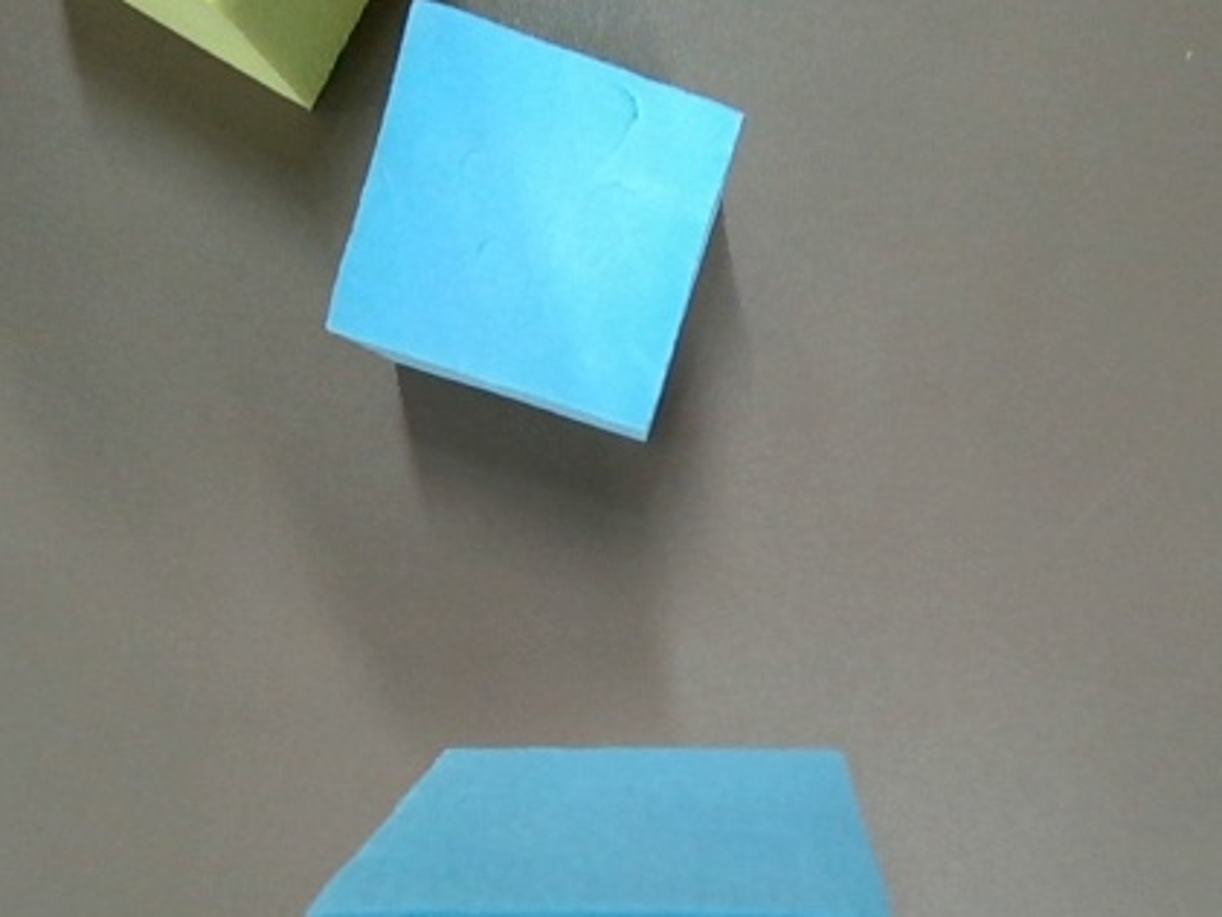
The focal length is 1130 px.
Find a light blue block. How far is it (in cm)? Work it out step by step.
Position in the image: (544, 190)
Edges: (477, 384), (583, 56)
Size in the image = √((583 − 477)² + (384 − 56)²) = 345 px
Real size ≈ 6.0 cm
Distance from the camera = focal length × real size / size in the image = 1130 × 6.0 / 345 = 19.7 cm
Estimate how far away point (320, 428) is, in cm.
25.9
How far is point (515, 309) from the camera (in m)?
0.201
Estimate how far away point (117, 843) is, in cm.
27.0
